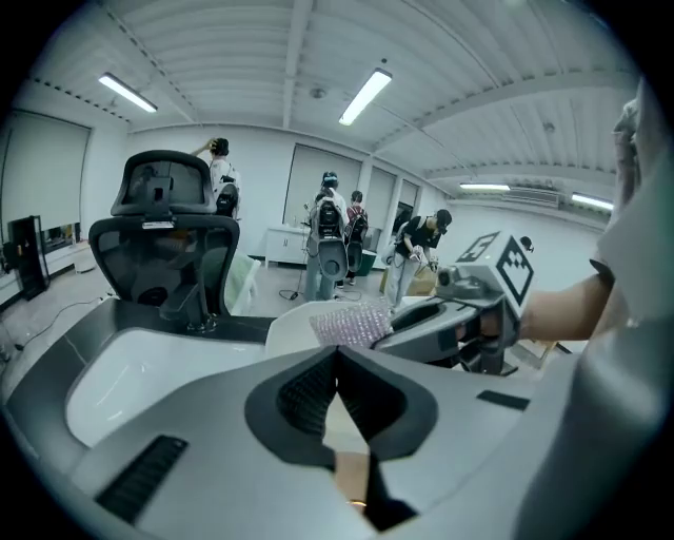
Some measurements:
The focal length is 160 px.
[INFO] depth at the surface at (x=394, y=205): 3.73 m
[INFO] farther of the surface at (x=443, y=329) and the surface at (x=274, y=203): The surface at (x=274, y=203)
[INFO] d(the surface at (x=285, y=340), the surface at (x=228, y=261)): 0.44 m
[INFO] foreground pick, the surface at (x=228, y=261) vs the surface at (x=357, y=138): The surface at (x=228, y=261)
[INFO] the surface at (x=357, y=138) → the surface at (x=274, y=203) length: 2.19 m
[INFO] z offset the surface at (x=277, y=185) from the surface at (x=285, y=340): 2.59 m
[INFO] spatial distance the surface at (x=443, y=329) to the surface at (x=394, y=205): 4.20 m
